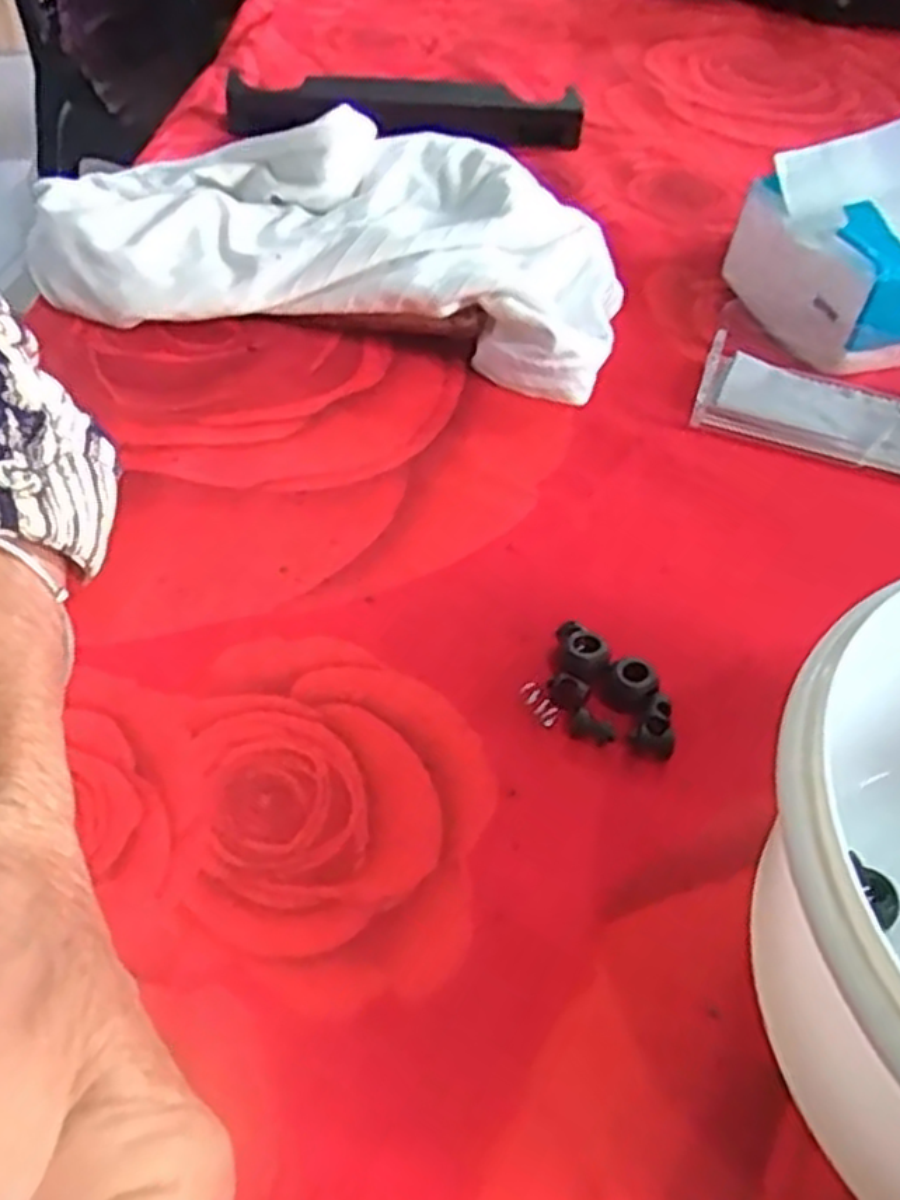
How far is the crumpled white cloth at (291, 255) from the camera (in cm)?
40.1
